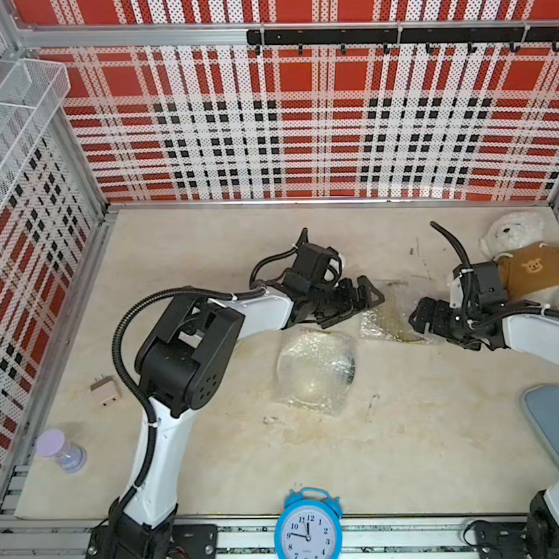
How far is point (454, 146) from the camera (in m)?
1.17
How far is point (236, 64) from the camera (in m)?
0.98
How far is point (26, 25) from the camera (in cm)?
89.7
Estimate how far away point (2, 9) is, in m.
0.86
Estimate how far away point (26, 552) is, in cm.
76.0
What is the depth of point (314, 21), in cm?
91.3
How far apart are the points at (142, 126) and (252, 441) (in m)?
0.72
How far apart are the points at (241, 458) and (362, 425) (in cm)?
22.2
